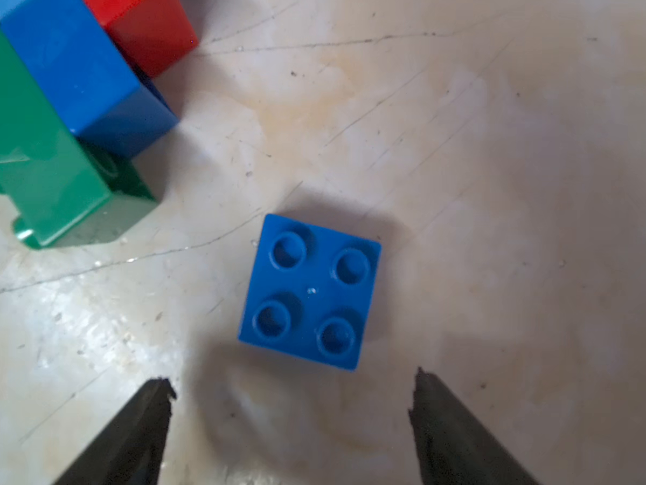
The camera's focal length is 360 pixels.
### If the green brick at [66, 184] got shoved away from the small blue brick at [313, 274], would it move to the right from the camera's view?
no

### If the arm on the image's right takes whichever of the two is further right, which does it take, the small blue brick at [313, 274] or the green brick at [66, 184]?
the small blue brick

